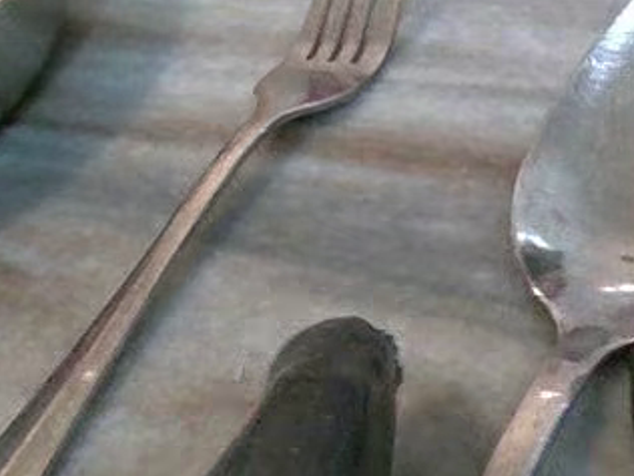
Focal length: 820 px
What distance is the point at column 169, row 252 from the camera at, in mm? 146 mm.
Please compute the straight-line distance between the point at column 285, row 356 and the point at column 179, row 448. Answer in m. 0.032 m.
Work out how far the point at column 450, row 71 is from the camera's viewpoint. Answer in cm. 16.9 cm.
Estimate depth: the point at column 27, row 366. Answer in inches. 5.7 in.
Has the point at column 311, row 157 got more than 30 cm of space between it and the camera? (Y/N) N.
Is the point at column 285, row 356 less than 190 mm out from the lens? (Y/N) Y.
